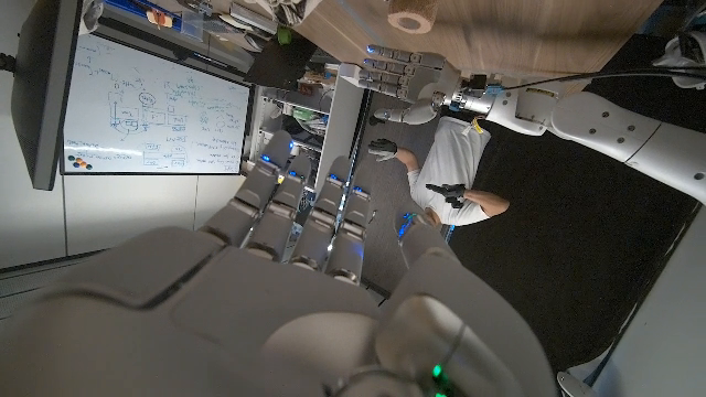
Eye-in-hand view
> Find the depth of pixel (562, 25). I need it in m.
0.38
> Of pixel (586, 268) and pixel (302, 100), which lies nearer to the camera?
pixel (586, 268)
> Estimate the camera's range to pixel (88, 189). I need it in m.
1.74
> What's the distance to pixel (275, 47) from the camera position (m)?
0.91
> How far are pixel (271, 51) and pixel (275, 47) from each other (m)?
0.02
